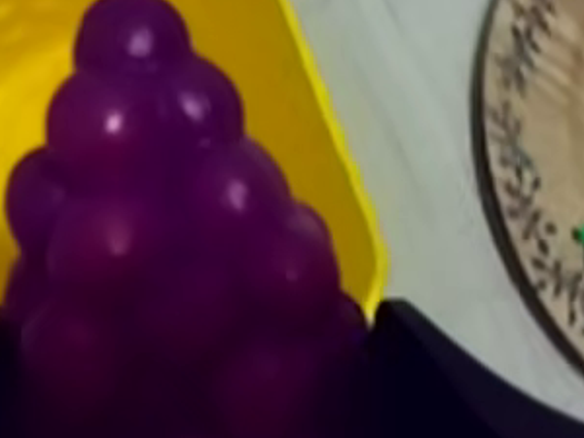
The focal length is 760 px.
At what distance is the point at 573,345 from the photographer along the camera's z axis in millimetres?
363

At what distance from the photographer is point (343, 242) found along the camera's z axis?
0.28m

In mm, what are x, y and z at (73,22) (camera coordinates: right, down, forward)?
(-113, -102, 371)

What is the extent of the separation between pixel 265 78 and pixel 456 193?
0.12m

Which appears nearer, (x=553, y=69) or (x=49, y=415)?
(x=49, y=415)

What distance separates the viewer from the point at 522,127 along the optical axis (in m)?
0.38

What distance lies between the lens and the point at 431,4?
401 millimetres

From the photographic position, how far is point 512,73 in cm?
38.3

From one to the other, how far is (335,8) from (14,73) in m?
0.18

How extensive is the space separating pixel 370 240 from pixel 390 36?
0.568 ft

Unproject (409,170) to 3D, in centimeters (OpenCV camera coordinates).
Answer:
(6.1, -2.4, 38.4)

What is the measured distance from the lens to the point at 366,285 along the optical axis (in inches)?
10.25

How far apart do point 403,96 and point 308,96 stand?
12.5cm

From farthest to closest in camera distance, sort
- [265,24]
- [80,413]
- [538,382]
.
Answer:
[538,382] > [265,24] > [80,413]

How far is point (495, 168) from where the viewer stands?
373mm

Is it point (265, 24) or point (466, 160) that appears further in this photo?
point (466, 160)

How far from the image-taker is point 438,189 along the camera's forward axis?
383 millimetres

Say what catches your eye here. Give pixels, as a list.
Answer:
- grapes [176,289]
